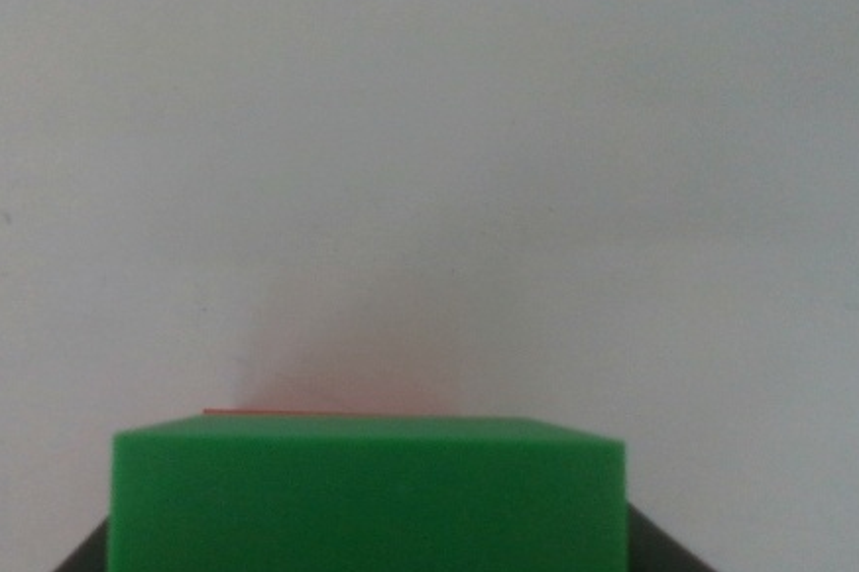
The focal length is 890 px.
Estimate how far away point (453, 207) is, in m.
0.193
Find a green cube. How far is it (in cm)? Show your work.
Pixel: (352, 551)
Endpoints: (109, 552), (626, 552)
Size in pixels = 626 - 109 = 517 px
True size ≈ 5.3 cm
Depth = focal length × true size / size in pixels = 890 × 5.3 / 517 = 9.1 cm
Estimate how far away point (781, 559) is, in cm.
18.9
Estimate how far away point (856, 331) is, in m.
0.197
